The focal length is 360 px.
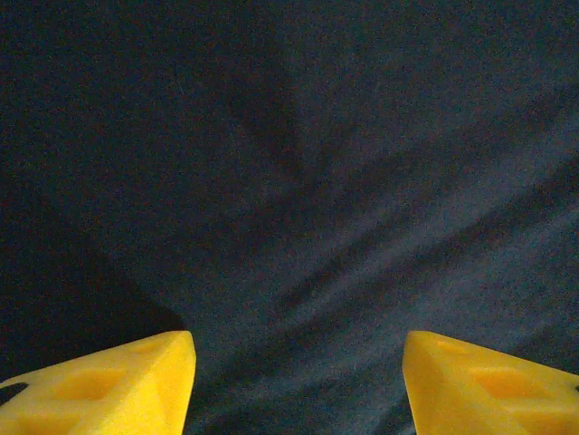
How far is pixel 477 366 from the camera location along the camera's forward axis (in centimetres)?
7.0

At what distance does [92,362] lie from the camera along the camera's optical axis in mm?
72

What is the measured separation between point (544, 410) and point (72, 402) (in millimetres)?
77

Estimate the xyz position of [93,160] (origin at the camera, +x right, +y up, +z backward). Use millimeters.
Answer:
(-45, 13, -78)

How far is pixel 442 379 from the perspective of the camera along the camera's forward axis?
0.070 m

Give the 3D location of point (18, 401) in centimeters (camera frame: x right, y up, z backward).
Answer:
(-4.6, -3.1, -5.9)

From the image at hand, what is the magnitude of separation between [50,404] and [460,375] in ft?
0.236

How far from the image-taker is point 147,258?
88 millimetres

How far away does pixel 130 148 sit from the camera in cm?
8.0

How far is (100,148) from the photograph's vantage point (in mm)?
78

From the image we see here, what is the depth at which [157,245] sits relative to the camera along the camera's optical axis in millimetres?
88

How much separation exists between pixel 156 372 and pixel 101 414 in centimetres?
1.6

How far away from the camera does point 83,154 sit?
3.05 inches

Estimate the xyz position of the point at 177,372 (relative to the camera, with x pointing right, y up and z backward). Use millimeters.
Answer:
(-27, -36, -82)

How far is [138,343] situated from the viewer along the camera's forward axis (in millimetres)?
80
